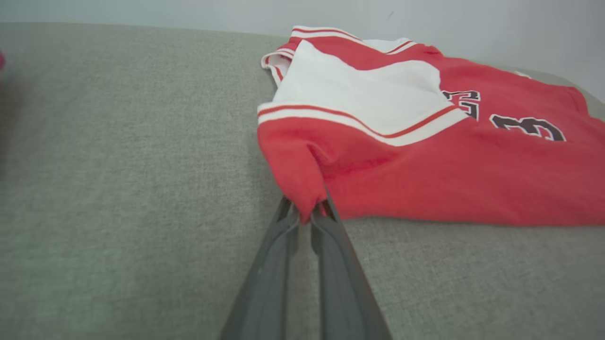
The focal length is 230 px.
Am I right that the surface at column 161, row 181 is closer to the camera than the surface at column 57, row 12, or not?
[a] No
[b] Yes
[b] Yes
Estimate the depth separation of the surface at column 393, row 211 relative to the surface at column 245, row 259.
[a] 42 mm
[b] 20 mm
[b] 20 mm
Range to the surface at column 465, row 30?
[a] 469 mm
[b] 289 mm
[a] 469 mm
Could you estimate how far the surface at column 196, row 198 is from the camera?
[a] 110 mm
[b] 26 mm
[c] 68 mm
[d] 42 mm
[a] 110 mm
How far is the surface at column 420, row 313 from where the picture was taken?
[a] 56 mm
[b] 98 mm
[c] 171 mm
[b] 98 mm
